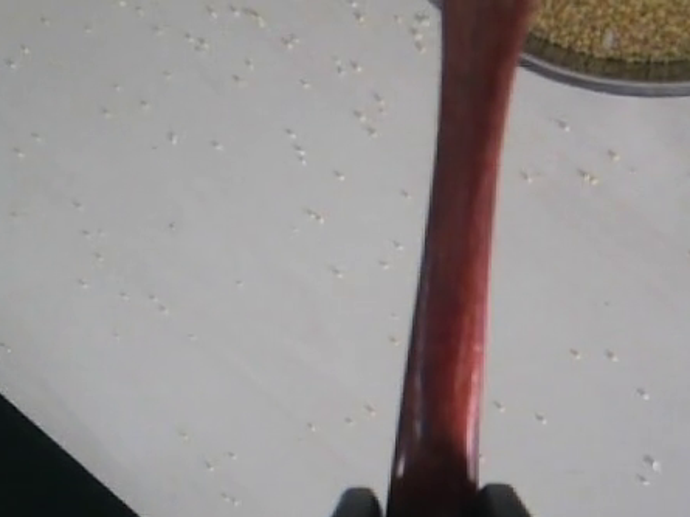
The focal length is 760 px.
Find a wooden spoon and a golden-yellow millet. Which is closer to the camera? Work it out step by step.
Wooden spoon: pixel (434, 466), depth ~ 10.8 cm
Golden-yellow millet: pixel (607, 30), depth ~ 17.2 cm
Depths: 10.8 < 17.2
Answer: wooden spoon
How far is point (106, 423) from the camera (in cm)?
30.6
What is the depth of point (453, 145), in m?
0.105
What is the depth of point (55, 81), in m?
0.264
